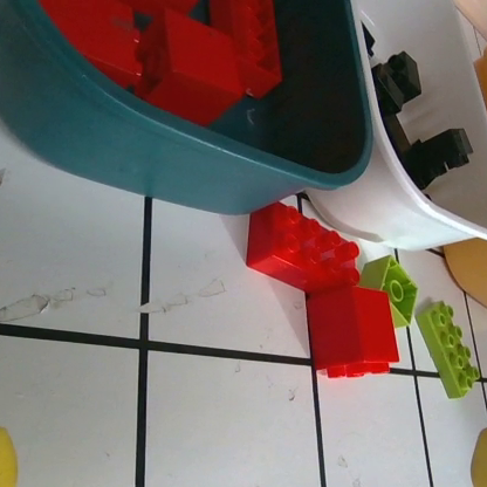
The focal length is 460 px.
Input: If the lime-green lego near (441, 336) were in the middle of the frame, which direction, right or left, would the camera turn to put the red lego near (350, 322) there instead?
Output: left
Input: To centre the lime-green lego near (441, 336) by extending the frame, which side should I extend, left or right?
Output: right
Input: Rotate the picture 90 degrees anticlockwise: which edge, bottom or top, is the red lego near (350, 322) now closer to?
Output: top
